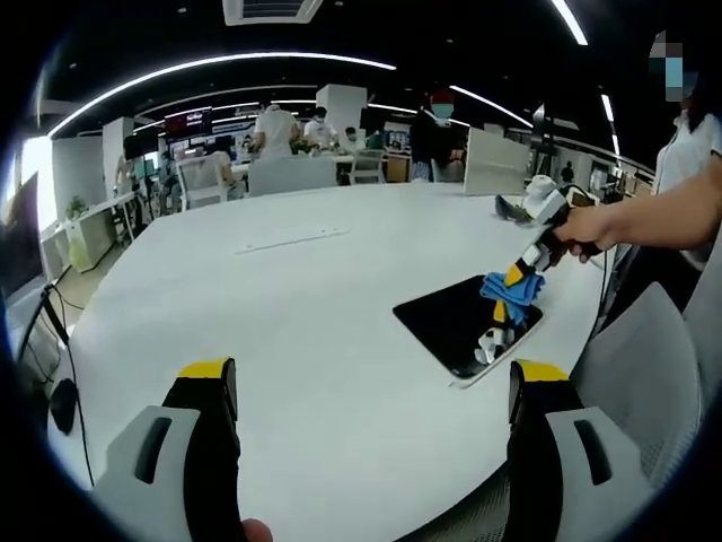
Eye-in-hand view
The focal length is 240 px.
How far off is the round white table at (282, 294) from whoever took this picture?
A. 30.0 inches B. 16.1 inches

B.

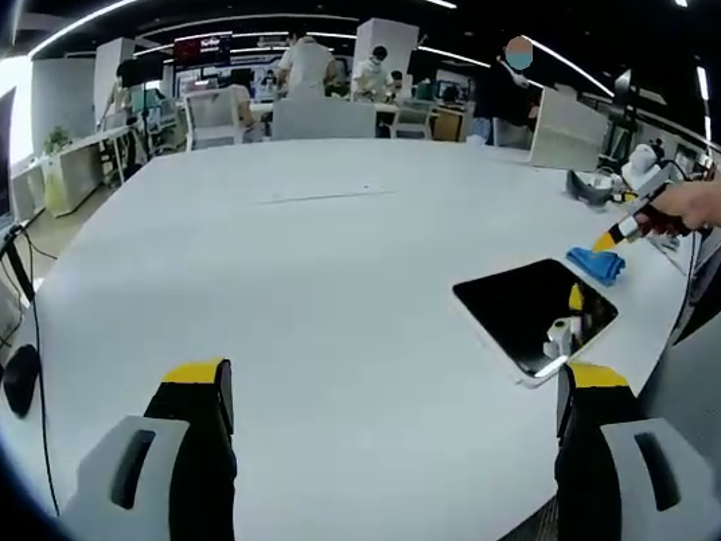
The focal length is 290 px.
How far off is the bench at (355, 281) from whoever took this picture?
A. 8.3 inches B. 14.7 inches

B.

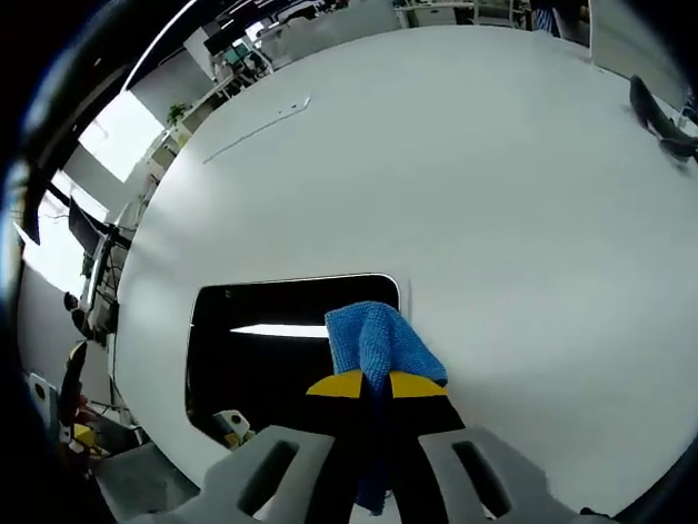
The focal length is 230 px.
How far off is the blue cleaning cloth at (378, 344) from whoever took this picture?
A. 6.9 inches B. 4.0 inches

B.

